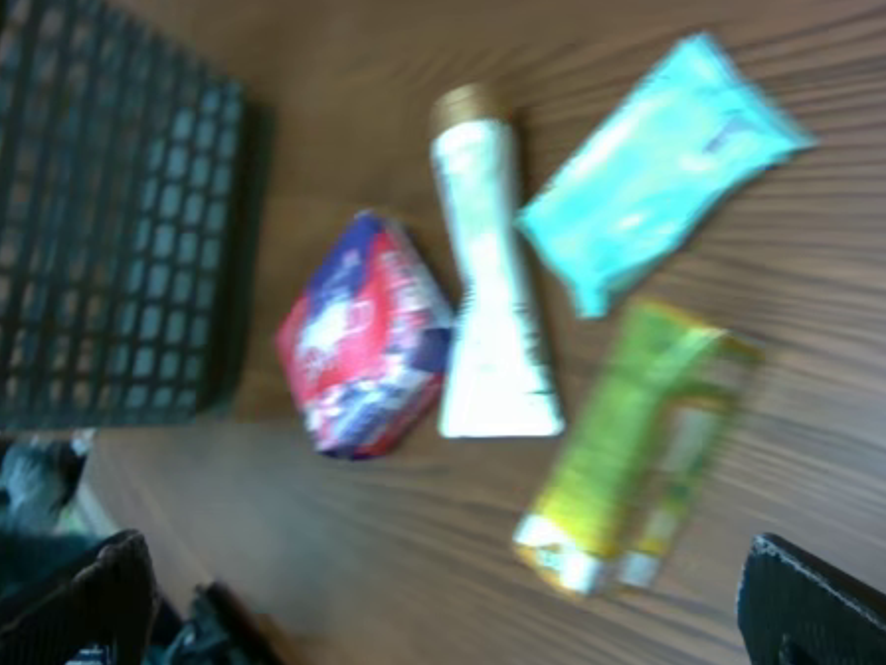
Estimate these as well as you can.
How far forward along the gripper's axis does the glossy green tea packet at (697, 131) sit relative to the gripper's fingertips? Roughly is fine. approx. 25cm
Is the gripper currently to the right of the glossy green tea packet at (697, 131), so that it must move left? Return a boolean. false
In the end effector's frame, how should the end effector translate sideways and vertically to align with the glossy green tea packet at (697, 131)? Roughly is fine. 12cm to the right and 3cm up
